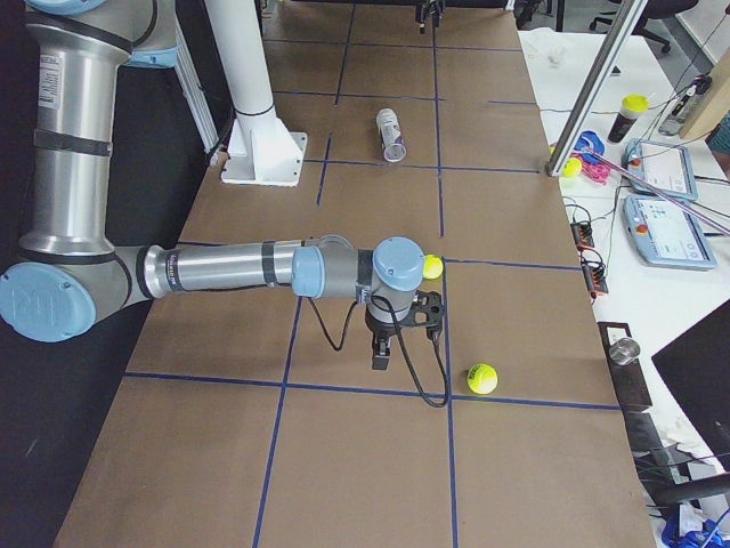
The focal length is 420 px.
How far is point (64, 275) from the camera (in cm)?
55.4
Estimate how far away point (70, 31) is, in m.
0.507
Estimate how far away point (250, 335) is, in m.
1.097
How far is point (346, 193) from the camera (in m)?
1.392
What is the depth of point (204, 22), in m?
1.101
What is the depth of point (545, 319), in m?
1.125
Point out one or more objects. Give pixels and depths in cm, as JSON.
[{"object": "clear tennis ball can", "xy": [395, 148], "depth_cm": 149.6}, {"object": "aluminium frame post", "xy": [600, 77], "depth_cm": 113.6}, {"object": "black monitor", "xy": [698, 361], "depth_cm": 87.4}, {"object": "pink plastic toy", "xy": [592, 169], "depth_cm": 157.5}, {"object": "blue plastic toy", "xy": [590, 140], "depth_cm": 168.9}, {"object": "small metal cup", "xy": [624, 351], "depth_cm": 107.9}]
